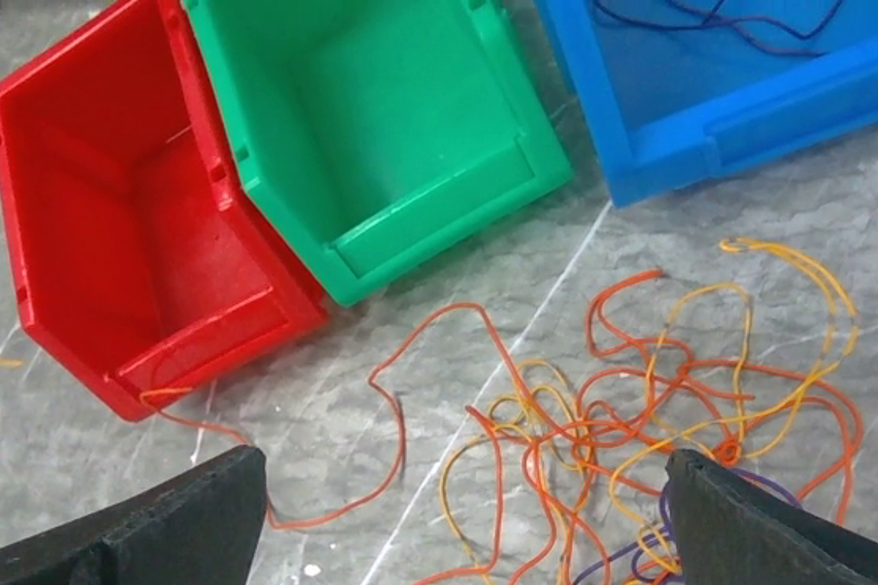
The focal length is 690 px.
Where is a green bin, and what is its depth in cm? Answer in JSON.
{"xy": [390, 130], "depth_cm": 35.5}
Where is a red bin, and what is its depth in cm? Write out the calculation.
Position in the image: (167, 290)
Opposite edges: (44, 52), (209, 381)
Size in the image = √((209 - 44)² + (381 - 52)²) = 368 px
Actual size ≈ 18.4 cm
Depth = focal length × actual size / size in the image = 690 × 18.4 / 368 = 34.5 cm
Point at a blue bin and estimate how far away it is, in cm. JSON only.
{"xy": [733, 111], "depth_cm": 24.4}
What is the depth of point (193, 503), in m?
0.113
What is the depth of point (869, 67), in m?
0.233
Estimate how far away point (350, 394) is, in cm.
33.5
